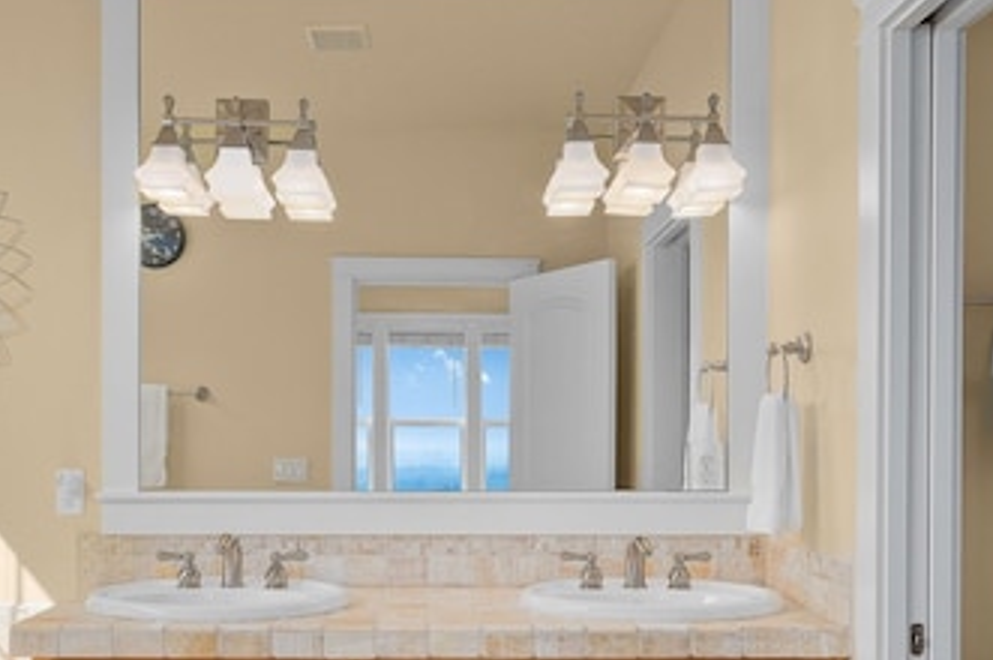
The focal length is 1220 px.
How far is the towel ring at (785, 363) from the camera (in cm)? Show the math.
Endpoints: (807, 331), (776, 388)
Actual span ≈ 13.8 cm
Span in the image = sqrt((807 - 776)^2 + (388 - 331)^2) = 65 px
Depth = focal length * actual span / span in the image = 1220 * 13.8 / 65 = 259.0 cm
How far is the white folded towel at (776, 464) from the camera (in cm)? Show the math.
Endpoints: (774, 391), (773, 535)
Actual span ≈ 29.9 cm
Span in the image = sqrt((774 - 773)^2 + (535 - 391)^2) = 144 px
Depth = focal length * actual span / span in the image = 1220 * 29.9 / 144 = 253.3 cm
